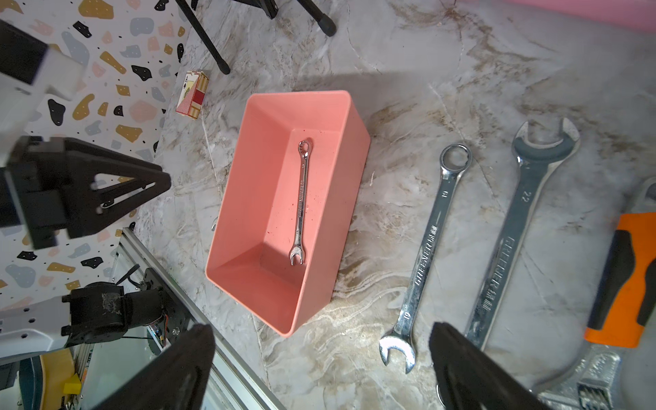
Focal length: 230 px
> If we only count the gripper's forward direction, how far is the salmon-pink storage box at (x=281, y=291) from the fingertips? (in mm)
165 millimeters
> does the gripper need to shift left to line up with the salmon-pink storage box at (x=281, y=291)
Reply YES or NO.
YES
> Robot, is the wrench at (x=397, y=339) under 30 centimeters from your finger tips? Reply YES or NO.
YES
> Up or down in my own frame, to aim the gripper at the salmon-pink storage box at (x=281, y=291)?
down
